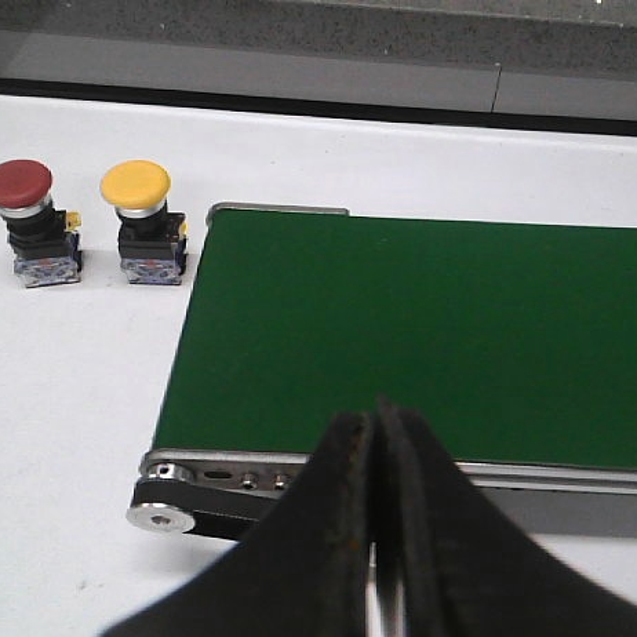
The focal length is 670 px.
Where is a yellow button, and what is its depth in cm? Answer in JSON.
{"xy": [135, 185], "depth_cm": 38.4}
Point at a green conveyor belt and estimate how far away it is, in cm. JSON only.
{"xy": [600, 348], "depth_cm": 33.4}
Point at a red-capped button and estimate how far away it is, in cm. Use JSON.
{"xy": [15, 185], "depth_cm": 37.7}
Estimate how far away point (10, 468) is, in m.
0.35
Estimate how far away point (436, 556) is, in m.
0.07
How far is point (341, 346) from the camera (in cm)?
32.9
